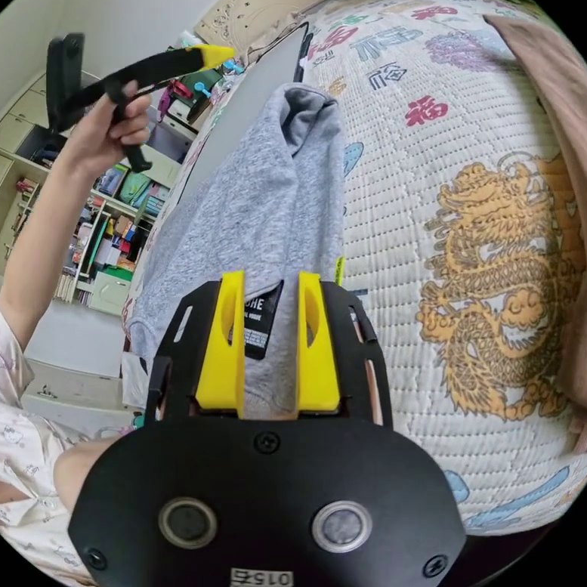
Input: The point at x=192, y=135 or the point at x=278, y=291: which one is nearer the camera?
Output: The point at x=278, y=291.
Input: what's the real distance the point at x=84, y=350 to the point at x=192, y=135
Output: 186.9 in.
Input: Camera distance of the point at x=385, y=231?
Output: 10.0 in.
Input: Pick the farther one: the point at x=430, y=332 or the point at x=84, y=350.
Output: The point at x=84, y=350.
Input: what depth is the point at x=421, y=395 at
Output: 7.0 in.
